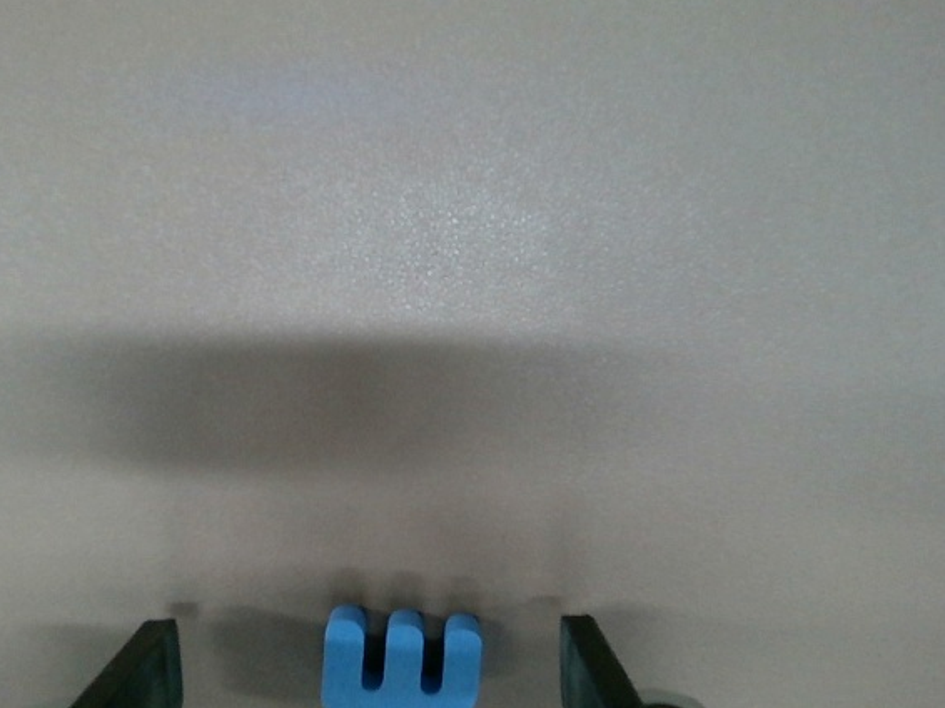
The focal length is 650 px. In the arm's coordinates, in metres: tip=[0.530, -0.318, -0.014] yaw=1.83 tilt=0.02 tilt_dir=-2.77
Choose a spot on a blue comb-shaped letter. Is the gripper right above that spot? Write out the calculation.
Blue comb-shaped letter: pixel (438, 702)
Where the gripper would land: (371, 626)
Offset right in the image ≈ 0.015 m
Offset up in the image ≈ -0.008 m
Image right, in the arm's axes = (cos(yaw), sin(yaw)) = (cos(1.83), sin(1.83)) = (-0.256, 0.967)
Image up, in the arm's axes = (-sin(yaw), cos(yaw)) = (-0.967, -0.256)
Move = offset right × image right + offset up × image up = 0.015 × (-0.256, 0.967) + (-0.008) × (-0.967, -0.256) = (0.004, 0.017) m
Goal = tip + move = (0.530, -0.318) + (0.004, 0.017) = (0.534, -0.301) m
Length of the move = √(0.004² + 0.017²) = 0.017 m
Lined up (within 0.02 m)? 0.017 < 0.02, so yes
